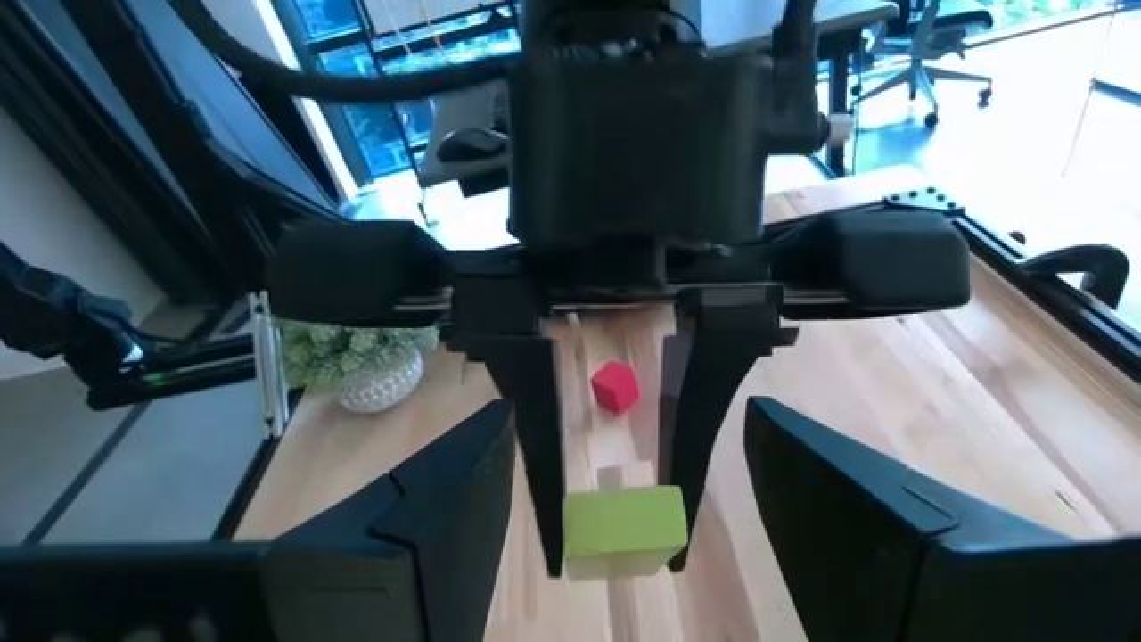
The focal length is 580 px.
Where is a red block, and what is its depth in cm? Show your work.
Location: (612, 382)
Opposite edges: (607, 365), (623, 412)
Size in pixels = √((623 - 607)² + (412 - 365)²) = 50 px
True size ≈ 4.4 cm
Depth = focal length × true size / size in pixels = 580 × 4.4 / 50 = 51.0 cm
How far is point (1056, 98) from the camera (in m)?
2.780
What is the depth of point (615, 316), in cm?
63.5
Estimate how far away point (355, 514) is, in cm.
6.4
